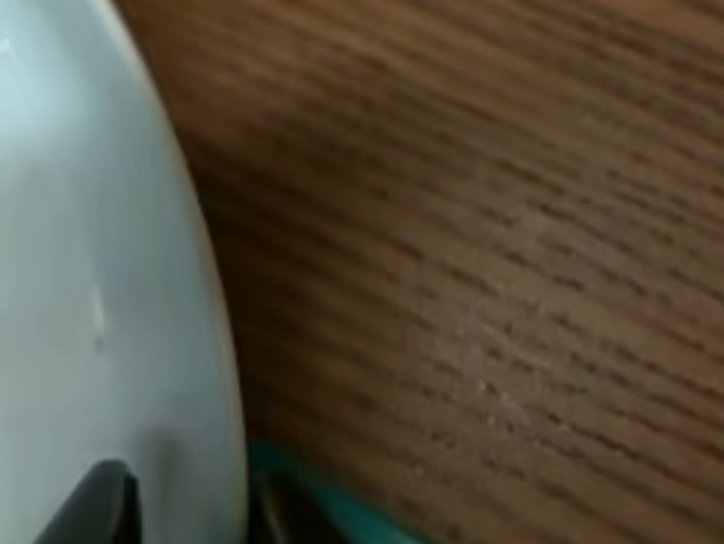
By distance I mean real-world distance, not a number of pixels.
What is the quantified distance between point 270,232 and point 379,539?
0.137 feet

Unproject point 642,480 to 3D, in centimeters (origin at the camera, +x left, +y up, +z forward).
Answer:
(-3.5, -2.6, 13.4)

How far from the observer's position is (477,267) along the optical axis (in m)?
0.133

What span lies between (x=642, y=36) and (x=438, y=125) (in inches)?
1.20

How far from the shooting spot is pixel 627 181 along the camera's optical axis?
13.6cm

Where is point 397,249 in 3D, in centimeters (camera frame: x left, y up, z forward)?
(-0.4, 0.3, 13.3)

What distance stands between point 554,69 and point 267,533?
8.1cm

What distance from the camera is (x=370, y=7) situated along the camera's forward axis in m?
0.134

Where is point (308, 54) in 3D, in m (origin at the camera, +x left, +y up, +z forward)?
(0.008, 0.030, 0.133)

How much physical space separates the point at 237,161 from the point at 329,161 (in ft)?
0.041

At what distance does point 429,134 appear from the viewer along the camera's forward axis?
134 mm

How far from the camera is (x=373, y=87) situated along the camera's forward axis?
0.134 m

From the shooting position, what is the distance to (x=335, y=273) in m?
0.132

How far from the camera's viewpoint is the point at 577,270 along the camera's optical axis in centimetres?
13.4

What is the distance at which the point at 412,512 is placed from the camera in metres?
0.131

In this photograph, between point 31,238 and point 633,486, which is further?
point 633,486

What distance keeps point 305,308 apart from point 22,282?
0.038 m

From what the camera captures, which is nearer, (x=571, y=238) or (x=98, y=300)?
(x=98, y=300)

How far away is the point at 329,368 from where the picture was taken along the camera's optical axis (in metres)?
0.131

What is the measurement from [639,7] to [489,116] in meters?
0.026
